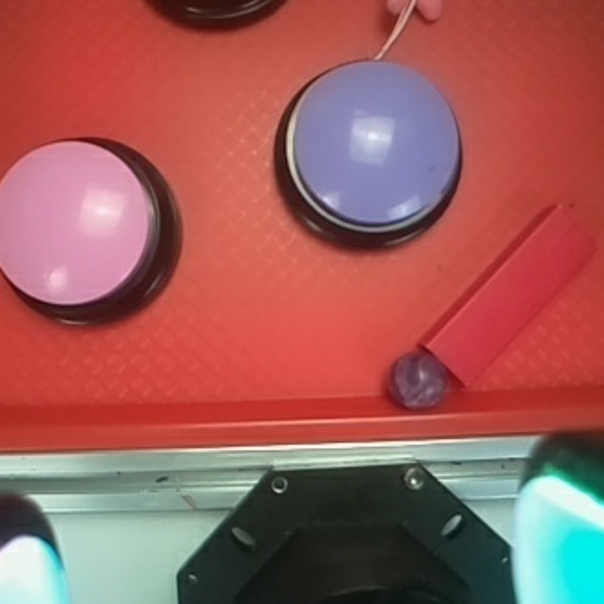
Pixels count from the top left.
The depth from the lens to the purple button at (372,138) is two hundred fifty-six millimetres.
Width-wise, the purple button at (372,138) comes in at seventy-five millimetres.
